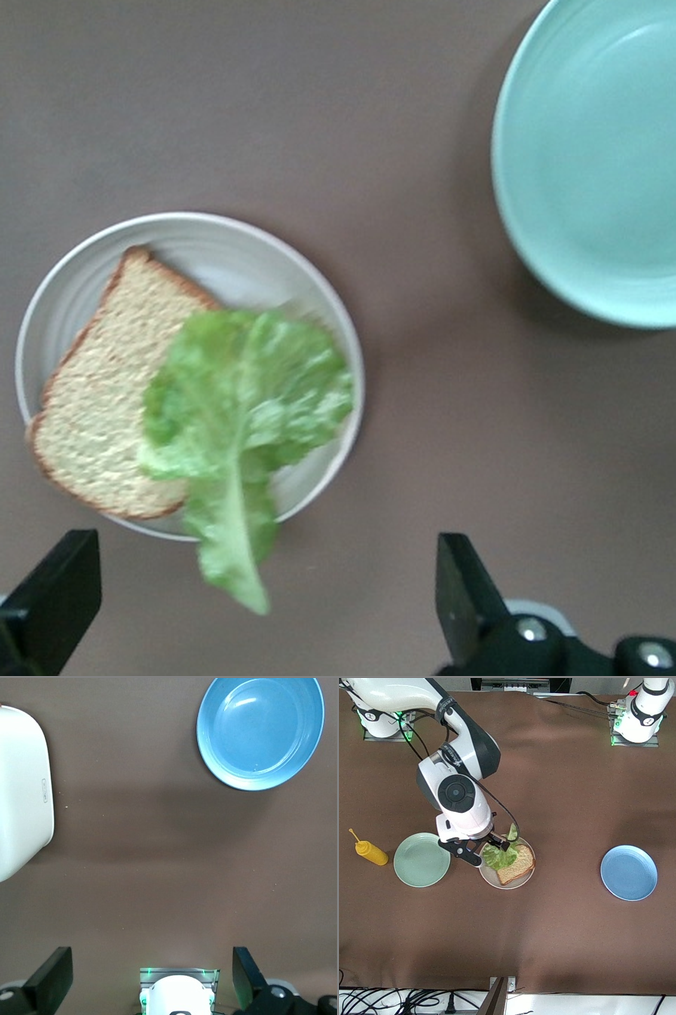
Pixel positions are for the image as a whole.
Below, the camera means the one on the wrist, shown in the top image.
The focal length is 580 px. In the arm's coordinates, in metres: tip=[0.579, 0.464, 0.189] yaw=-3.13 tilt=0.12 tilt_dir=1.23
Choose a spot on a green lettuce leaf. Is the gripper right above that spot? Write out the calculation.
Green lettuce leaf: at (243, 408)
Where the gripper would land: (302, 376)
Error right in the image ~ -0.032 m
Error up in the image ~ -0.015 m
Image right, in the arm's axes = (cos(yaw), sin(yaw)) = (cos(-3.13), sin(-3.13)) = (-1.000, -0.012)
Image up, in the arm's axes = (-sin(yaw), cos(yaw)) = (0.012, -1.000)
Move = error right * image right + error up * image up = -0.032 * (-1.000, -0.012) + (-0.015) * (0.012, -1.000) = (0.032, 0.015) m
New position = tip + move = (0.579, 0.464) + (0.032, 0.015) = (0.611, 0.479) m
Length of the move = sqrt(0.032**2 + 0.015**2) = 0.035 m
Lined up (within 0.02 m)? 0.035 >= 0.02, so no
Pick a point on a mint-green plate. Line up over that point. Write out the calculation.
Mint-green plate: at (651, 143)
Where the gripper would land: (302, 376)
Error right in the image ~ 0.189 m
Error up in the image ~ 0.126 m
Image right, in the arm's axes = (cos(yaw), sin(yaw)) = (cos(-3.13), sin(-3.13)) = (-1.000, -0.012)
Image up, in the arm's axes = (-sin(yaw), cos(yaw)) = (0.012, -1.000)
Move = error right * image right + error up * image up = 0.189 * (-1.000, -0.012) + 0.126 * (0.012, -1.000) = (-0.187, -0.128) m
New position = tip + move = (0.579, 0.464) + (-0.187, -0.128) = (0.392, 0.336) m
Length of the move = sqrt((-0.187)**2 + (-0.128)**2) = 0.227 m
Lined up before the move (within 0.02 m)? 0.227 >= 0.02, so no
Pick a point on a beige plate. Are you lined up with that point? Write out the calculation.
Beige plate: at (263, 253)
Where the gripper would land: (302, 376)
Error right in the image ~ -0.021 m
Error up in the image ~ 0.068 m
Image right, in the arm's axes = (cos(yaw), sin(yaw)) = (cos(-3.13), sin(-3.13)) = (-1.000, -0.012)
Image up, in the arm's axes = (-sin(yaw), cos(yaw)) = (0.012, -1.000)
Move = error right * image right + error up * image up = -0.021 * (-1.000, -0.012) + 0.068 * (0.012, -1.000) = (0.022, -0.068) m
New position = tip + move = (0.579, 0.464) + (0.022, -0.068) = (0.601, 0.396) m
Length of the move = sqrt(0.022**2 + (-0.068)**2) = 0.071 m
Lined up (within 0.02 m)? 0.071 >= 0.02, so no
